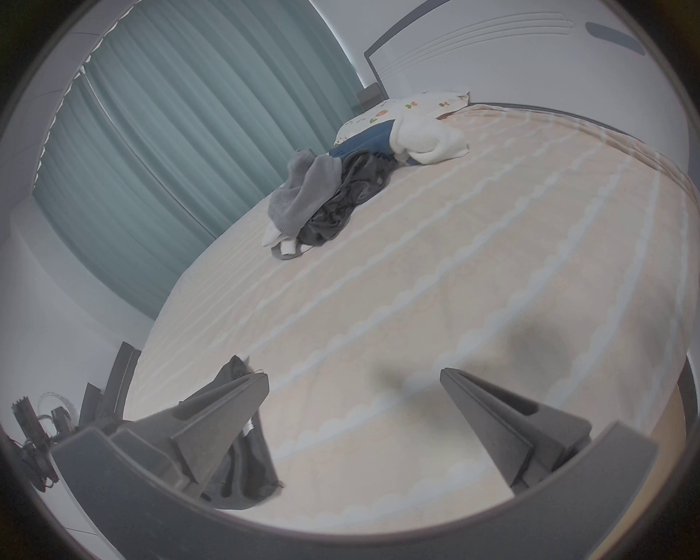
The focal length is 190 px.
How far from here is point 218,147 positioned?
40.80 inches

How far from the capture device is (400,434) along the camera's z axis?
4.54 inches

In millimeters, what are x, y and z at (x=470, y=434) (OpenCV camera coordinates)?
(82, 105, 93)

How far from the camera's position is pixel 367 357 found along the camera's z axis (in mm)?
170

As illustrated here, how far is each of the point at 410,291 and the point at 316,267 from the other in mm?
164

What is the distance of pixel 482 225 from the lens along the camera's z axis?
191mm

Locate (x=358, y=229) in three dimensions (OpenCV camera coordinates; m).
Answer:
(0.015, -0.084, 0.309)

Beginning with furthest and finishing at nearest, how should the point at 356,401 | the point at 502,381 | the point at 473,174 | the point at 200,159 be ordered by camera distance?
the point at 200,159 → the point at 473,174 → the point at 356,401 → the point at 502,381

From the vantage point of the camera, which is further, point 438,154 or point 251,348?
point 438,154

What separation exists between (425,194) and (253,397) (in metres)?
0.33

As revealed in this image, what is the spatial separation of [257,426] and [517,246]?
1.136 ft

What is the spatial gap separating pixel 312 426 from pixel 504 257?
0.25 metres

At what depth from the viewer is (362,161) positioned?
338mm

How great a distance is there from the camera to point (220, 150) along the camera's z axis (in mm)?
1053

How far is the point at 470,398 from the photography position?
0.06 m

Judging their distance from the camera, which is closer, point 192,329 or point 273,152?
point 192,329

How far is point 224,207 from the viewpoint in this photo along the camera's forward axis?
1333 millimetres

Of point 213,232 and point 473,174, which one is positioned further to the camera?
point 213,232

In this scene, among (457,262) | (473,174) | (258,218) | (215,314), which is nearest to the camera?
(457,262)

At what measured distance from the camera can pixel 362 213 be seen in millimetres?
337

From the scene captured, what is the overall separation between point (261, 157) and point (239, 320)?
1.40 m

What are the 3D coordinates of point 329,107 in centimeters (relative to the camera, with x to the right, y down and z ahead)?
(-15.1, -127.9, 109.3)

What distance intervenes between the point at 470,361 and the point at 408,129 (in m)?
0.38
